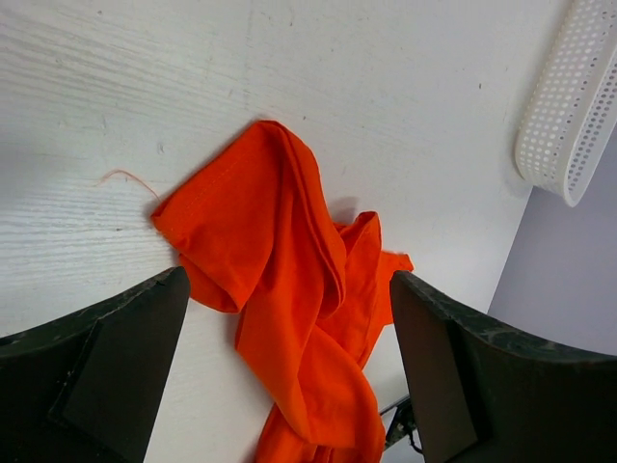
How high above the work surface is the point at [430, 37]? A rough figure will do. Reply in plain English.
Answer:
It's 0 inches up.
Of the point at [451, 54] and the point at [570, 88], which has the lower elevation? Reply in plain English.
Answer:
The point at [451, 54] is lower.
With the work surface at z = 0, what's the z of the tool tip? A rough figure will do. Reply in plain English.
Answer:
I'd estimate 5 inches.
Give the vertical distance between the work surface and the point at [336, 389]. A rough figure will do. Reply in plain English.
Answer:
It's 1 inch up.
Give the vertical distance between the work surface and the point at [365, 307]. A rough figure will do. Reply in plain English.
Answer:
It's 1 inch up.
